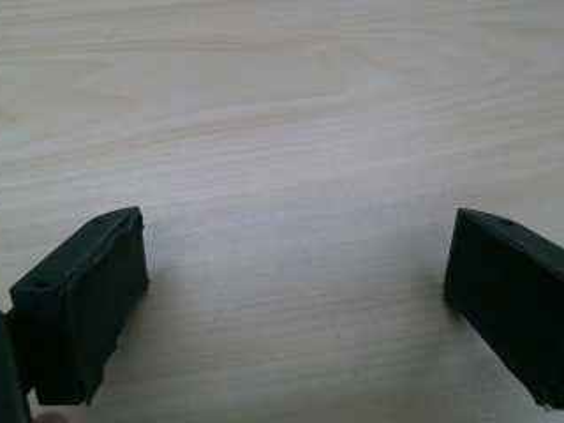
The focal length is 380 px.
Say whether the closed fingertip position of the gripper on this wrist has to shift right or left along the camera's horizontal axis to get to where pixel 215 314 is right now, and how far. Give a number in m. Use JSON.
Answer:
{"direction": "left", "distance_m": 0.022}

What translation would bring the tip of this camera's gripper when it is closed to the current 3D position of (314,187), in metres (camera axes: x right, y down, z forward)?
(0.006, -0.015, 0.008)

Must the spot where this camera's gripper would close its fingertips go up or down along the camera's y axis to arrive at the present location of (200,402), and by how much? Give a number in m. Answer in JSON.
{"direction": "down", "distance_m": 0.040}

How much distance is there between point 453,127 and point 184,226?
0.316ft

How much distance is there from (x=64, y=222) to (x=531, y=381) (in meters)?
0.124

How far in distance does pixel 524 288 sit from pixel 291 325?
2.14 inches

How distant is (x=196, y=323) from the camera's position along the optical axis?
0.102 metres

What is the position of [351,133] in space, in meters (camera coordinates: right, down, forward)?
(0.024, -0.027, 0.132)

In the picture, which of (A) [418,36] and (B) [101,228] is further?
(A) [418,36]

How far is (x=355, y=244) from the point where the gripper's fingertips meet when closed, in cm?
1.8

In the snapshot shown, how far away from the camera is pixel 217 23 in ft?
0.511

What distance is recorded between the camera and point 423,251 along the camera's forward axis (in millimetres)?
113

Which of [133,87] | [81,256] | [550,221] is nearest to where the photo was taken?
[81,256]

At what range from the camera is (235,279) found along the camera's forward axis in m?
0.108

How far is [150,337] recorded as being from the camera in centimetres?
10.0

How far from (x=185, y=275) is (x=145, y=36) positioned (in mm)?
104

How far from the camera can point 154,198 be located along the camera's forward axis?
119 millimetres

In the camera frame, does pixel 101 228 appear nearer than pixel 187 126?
Yes

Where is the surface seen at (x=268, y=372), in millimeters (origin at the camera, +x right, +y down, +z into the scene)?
(-3, 41, 97)

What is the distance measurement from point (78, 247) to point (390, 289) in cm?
8.0

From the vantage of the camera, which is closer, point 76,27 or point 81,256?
point 81,256

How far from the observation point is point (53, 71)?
0.143 m

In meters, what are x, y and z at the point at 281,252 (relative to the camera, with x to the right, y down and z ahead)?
(0.000, 0.012, 0.112)

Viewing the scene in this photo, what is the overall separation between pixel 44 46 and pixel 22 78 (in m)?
0.018

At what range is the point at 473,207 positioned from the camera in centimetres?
12.1

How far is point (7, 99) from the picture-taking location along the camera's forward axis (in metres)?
0.136

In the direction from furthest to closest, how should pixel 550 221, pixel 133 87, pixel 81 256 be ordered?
pixel 133 87, pixel 550 221, pixel 81 256
